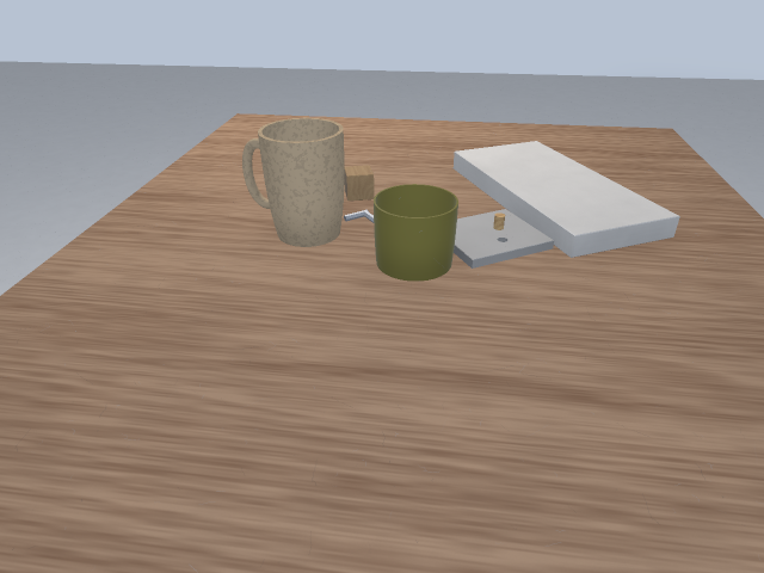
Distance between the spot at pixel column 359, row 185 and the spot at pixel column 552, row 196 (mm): 213 millimeters
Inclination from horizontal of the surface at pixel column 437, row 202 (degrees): 89 degrees
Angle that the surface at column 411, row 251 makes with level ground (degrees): 88 degrees
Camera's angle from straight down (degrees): 58 degrees
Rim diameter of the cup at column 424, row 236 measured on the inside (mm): 72 millimeters
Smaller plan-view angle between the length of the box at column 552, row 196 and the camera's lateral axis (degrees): 70 degrees
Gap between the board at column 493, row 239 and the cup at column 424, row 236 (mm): 7 millimeters
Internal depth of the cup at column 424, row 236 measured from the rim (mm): 59 millimeters
